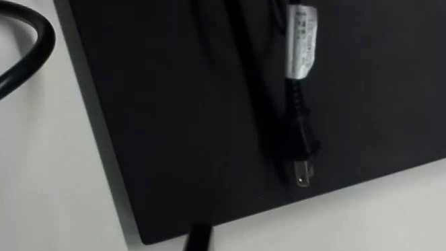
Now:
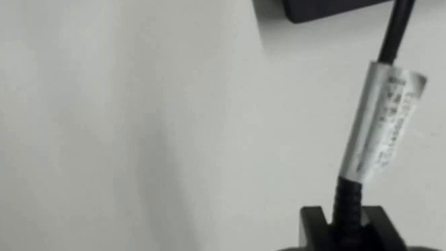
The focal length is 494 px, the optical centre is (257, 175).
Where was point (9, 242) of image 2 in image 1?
out of view
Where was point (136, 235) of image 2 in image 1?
out of view
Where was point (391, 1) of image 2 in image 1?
[236, 219]
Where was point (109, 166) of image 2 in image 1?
out of view
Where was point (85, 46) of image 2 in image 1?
out of view
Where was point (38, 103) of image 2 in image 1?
out of view
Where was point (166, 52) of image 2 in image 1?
out of view
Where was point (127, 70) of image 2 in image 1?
out of view
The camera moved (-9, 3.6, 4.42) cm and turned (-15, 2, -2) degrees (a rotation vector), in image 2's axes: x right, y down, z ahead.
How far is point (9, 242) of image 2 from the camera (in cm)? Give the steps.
In image 1: out of view, so can't triangulate
Estimated depth: about 27.4 cm
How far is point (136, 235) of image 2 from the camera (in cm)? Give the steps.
In image 1: out of view, so can't triangulate
Estimated depth: about 27.7 cm
